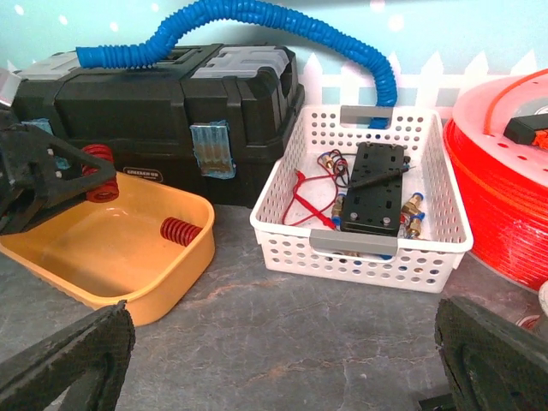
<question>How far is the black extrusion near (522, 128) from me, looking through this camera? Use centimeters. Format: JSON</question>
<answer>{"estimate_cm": 32}</answer>
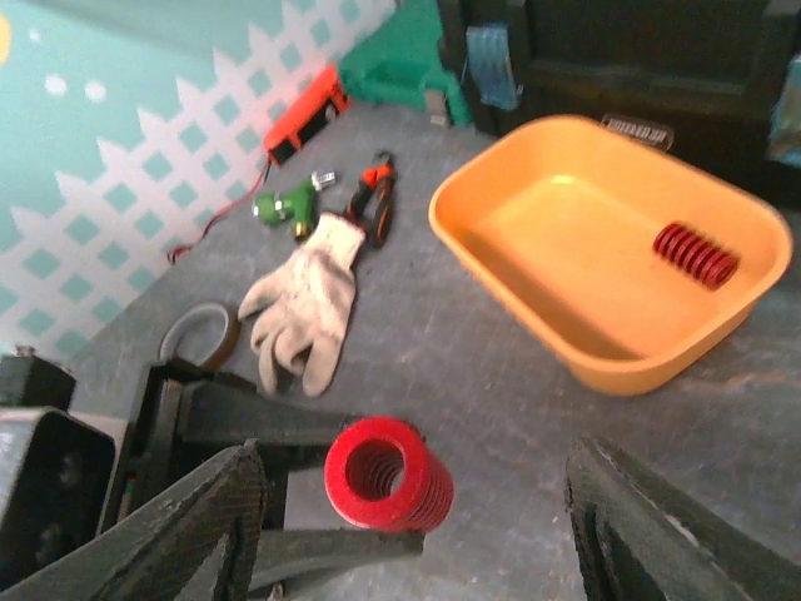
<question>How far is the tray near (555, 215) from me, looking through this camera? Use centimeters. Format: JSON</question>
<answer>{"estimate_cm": 45}</answer>
